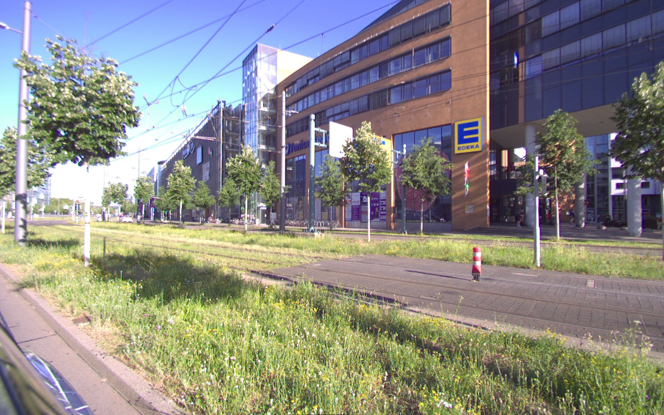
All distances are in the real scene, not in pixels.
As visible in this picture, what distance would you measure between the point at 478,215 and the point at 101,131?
3065 centimetres

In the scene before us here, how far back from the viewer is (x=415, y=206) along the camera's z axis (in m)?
36.6

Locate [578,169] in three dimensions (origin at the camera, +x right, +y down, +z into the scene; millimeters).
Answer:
(16154, -2275, 22156)

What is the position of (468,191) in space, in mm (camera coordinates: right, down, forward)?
(13272, -1403, 32347)

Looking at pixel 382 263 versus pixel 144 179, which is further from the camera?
pixel 144 179

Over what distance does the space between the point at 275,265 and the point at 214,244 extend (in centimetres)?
977

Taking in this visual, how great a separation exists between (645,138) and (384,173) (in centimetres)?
974

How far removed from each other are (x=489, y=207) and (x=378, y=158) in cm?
1929

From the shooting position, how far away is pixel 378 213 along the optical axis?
39.9 metres

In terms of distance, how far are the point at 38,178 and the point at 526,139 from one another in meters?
42.2

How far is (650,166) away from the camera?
1199cm

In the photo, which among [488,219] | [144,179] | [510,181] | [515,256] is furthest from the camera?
[144,179]

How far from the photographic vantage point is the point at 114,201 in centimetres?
4827

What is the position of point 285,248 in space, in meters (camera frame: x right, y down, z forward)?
(-2.15, 2.10, 17.69)

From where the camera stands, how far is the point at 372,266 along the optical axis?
11.1 meters

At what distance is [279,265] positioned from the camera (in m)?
11.5

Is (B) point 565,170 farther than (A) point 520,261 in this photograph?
Yes

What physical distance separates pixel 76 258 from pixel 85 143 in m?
4.07

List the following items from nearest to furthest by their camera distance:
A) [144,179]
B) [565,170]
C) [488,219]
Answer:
[565,170], [488,219], [144,179]

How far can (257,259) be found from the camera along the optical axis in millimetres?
13223

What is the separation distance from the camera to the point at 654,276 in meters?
9.17

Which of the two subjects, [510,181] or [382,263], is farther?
[510,181]

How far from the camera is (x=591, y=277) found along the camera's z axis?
920cm
